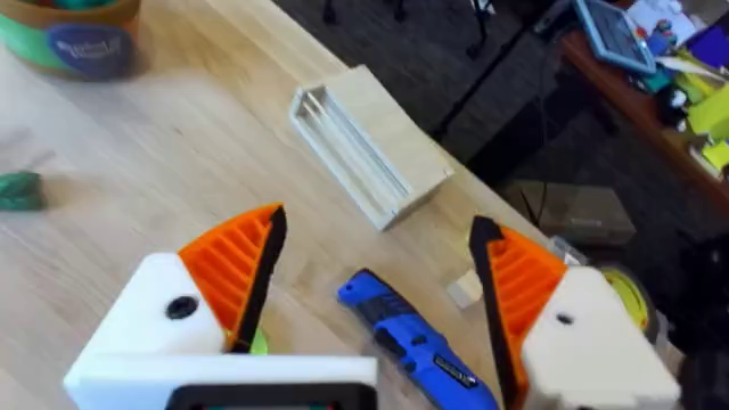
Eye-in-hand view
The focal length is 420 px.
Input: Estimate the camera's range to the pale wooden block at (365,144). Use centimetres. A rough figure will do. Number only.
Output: 49
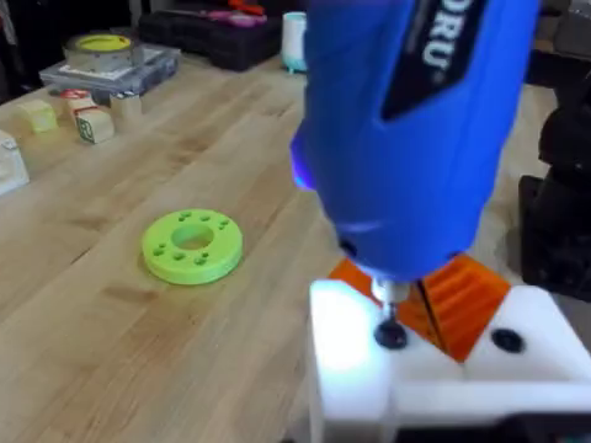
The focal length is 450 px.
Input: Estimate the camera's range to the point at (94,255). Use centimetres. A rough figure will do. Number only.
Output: 40
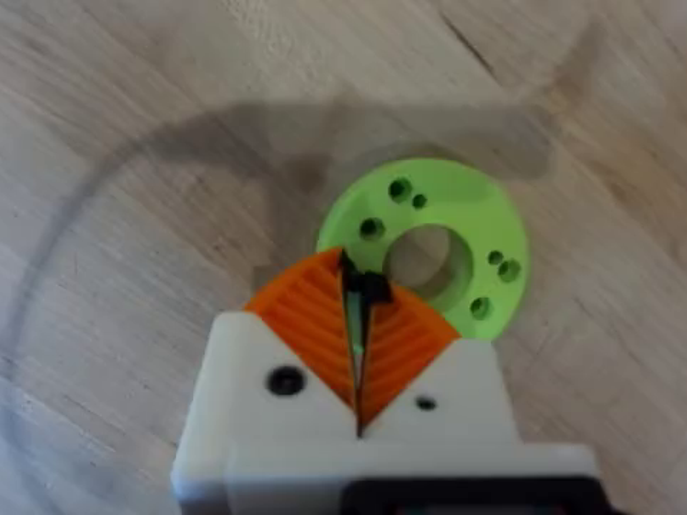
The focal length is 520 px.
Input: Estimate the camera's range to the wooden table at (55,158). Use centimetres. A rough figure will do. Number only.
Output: 20
